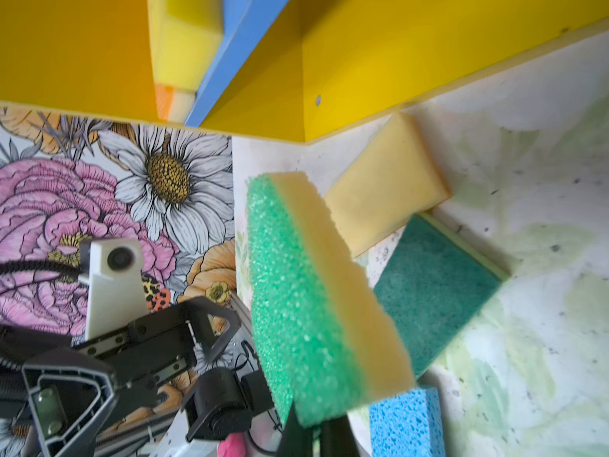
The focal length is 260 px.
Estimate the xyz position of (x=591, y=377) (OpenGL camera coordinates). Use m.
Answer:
(0.149, -0.072, -0.121)

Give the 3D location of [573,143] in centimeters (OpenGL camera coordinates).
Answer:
(13.7, 4.0, -12.6)

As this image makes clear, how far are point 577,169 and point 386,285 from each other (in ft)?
0.44

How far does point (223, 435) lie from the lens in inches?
13.35

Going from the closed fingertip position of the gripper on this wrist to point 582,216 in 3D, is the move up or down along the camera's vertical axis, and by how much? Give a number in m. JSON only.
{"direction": "up", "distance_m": 0.061}

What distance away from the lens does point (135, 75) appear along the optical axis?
229 mm

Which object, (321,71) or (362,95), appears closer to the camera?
(362,95)

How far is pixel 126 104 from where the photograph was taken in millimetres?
227

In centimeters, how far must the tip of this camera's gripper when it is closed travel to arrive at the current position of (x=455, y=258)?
12.3

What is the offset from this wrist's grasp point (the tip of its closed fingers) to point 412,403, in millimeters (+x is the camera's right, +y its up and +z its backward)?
(83, -76, -103)

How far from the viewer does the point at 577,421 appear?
0.13 meters

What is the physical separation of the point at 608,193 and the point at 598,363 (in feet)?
0.26

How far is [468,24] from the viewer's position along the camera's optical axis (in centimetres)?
15.4

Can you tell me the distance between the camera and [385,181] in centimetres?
20.5

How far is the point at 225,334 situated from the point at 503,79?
0.915ft

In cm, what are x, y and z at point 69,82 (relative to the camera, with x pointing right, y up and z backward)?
(-17.7, 10.3, -20.9)

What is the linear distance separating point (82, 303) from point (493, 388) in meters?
0.70

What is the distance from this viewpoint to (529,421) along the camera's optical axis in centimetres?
14.4

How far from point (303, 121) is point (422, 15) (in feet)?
0.53

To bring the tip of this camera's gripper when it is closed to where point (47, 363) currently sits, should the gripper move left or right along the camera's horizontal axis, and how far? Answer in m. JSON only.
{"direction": "left", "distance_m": 0.171}

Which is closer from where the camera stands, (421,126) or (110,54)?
(421,126)

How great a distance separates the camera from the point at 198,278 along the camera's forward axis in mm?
658

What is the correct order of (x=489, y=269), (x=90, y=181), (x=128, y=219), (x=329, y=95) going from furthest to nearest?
(x=128, y=219) > (x=90, y=181) > (x=329, y=95) > (x=489, y=269)

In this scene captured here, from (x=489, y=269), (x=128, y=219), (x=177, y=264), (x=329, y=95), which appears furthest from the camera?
(x=177, y=264)

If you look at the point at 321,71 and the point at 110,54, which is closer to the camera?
the point at 110,54

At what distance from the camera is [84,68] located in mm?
213

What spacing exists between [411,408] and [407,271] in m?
0.10
